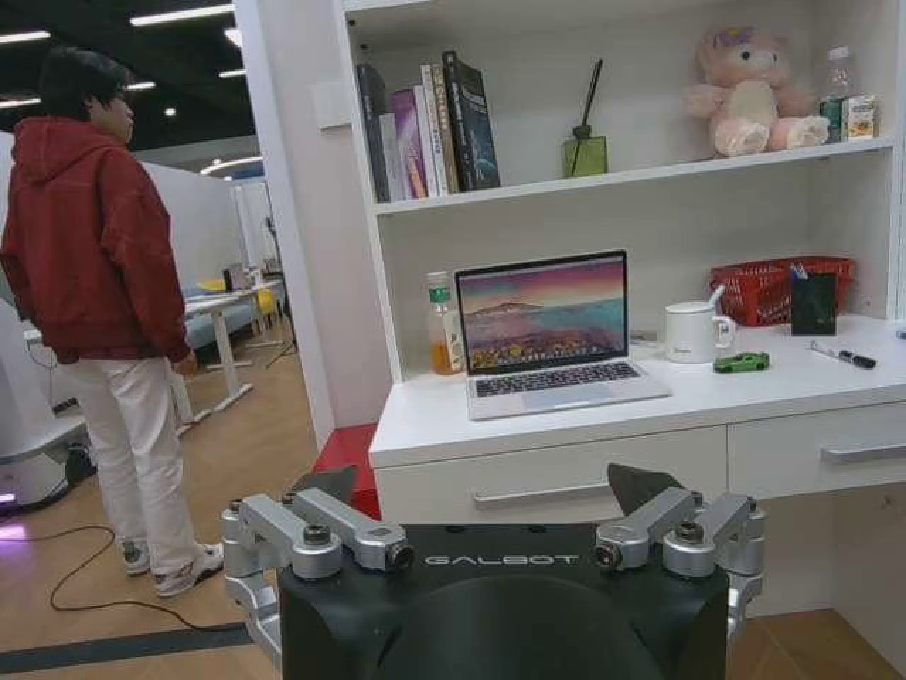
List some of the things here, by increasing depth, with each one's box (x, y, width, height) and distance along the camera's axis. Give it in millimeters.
- black marker: [810, 340, 66, 30], 885 mm
- green toy car: [713, 353, 57, 20], 894 mm
- white mug: [665, 302, 71, 62], 963 mm
- silver laptop: [456, 251, 215, 168], 1010 mm
- book: [432, 64, 27, 130], 1024 mm
- black pen holder: [791, 273, 47, 63], 1033 mm
- small can: [842, 95, 36, 45], 1036 mm
- book: [391, 89, 37, 109], 1049 mm
- book: [420, 64, 29, 132], 1050 mm
- book: [357, 64, 32, 139], 1054 mm
- book: [413, 85, 26, 112], 1082 mm
- book: [379, 113, 26, 88], 1090 mm
- book: [443, 51, 57, 139], 1095 mm
- pink teddy bear: [687, 27, 143, 130], 1112 mm
- red plastic basket: [711, 256, 144, 70], 1138 mm
- green reed diffuser: [563, 58, 46, 120], 1208 mm

